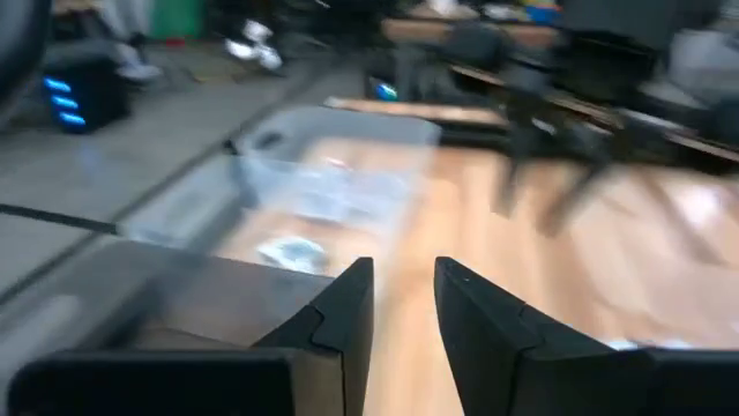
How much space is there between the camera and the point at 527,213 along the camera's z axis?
0.434 m

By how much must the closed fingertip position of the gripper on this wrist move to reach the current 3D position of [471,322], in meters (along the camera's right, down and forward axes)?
(0.011, 0.004, -0.032)

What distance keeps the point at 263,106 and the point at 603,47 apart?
3.397m

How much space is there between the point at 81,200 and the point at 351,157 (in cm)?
209.6

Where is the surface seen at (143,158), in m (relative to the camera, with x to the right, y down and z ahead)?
(-1.481, -0.340, 2.408)

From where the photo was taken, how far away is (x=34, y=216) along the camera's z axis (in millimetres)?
1849

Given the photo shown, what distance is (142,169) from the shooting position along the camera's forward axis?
7.491 feet

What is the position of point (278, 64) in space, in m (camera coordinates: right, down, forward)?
(-1.029, -1.625, 4.117)

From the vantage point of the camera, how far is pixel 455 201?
0.457 metres

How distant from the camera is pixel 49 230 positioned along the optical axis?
175.3 centimetres

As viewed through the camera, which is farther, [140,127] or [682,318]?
[140,127]

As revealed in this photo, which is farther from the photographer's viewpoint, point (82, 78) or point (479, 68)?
point (82, 78)

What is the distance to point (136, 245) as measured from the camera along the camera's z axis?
27.0 cm

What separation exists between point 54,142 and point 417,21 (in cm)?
261.0

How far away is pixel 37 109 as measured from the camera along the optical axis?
2.820 m

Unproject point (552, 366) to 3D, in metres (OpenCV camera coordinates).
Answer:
(0.024, 0.021, 0.050)

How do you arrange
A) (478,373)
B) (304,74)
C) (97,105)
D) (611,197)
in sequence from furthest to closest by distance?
(304,74) → (97,105) → (611,197) → (478,373)

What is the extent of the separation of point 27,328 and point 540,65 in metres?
0.341

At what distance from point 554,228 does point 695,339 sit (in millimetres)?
155

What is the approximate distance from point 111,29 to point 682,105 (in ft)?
15.315

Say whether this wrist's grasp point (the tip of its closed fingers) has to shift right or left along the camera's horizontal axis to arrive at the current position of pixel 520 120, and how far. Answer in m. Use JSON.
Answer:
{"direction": "right", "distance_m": 0.080}

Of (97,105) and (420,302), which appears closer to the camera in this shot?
(420,302)

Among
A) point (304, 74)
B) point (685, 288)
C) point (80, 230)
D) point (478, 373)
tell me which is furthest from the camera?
point (304, 74)

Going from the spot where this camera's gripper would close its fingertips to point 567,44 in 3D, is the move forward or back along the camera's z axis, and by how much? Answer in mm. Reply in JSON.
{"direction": "forward", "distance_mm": 92}

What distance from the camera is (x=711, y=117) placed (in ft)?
0.599

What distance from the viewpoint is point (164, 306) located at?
298 mm

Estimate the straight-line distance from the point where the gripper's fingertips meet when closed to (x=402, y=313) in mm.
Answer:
213
